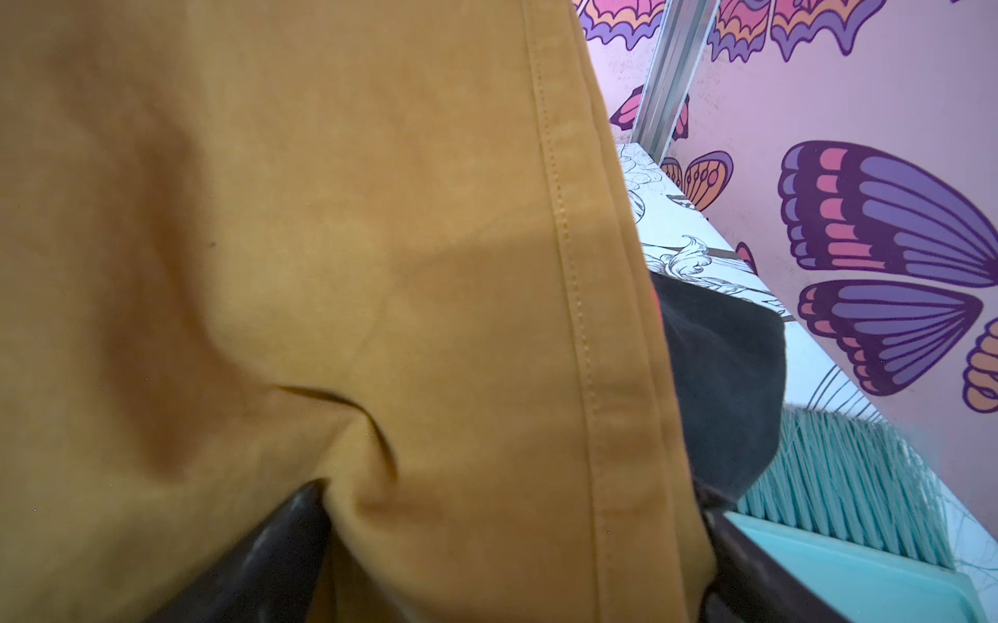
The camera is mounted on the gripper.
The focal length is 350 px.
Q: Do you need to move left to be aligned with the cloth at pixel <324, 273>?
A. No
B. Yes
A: B
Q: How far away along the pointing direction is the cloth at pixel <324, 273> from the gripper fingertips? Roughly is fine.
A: 2 centimeters
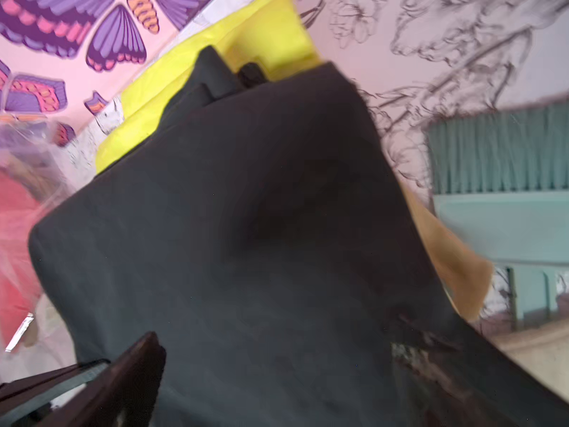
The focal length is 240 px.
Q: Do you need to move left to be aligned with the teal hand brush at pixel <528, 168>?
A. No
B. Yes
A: A
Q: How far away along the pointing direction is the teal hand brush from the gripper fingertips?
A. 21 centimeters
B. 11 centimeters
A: B
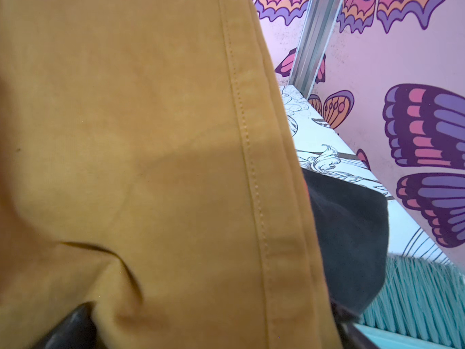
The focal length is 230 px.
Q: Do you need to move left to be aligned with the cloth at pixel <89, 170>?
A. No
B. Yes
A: B
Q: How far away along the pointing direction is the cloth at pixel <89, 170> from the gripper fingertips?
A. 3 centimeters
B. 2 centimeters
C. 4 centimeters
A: B
